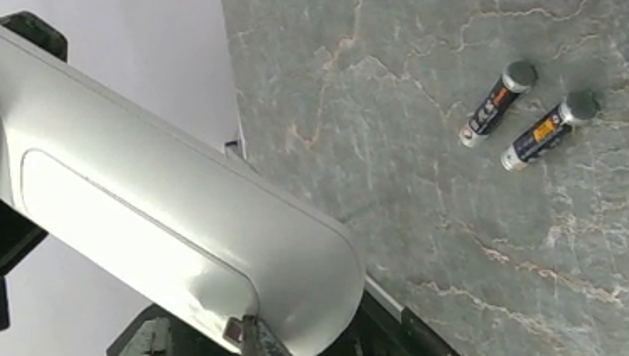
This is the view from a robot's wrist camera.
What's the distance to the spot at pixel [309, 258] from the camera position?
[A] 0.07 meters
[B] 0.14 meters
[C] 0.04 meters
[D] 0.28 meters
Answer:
[B]
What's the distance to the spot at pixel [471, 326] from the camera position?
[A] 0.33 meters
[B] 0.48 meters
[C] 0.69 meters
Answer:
[A]
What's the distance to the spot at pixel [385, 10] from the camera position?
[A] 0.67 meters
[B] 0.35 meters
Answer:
[B]
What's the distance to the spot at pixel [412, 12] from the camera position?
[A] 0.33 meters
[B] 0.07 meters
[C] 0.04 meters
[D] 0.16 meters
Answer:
[A]
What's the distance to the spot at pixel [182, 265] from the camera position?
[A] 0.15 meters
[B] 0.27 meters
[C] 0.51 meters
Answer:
[A]
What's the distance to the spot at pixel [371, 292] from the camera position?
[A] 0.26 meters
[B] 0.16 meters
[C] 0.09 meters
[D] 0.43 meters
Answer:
[D]
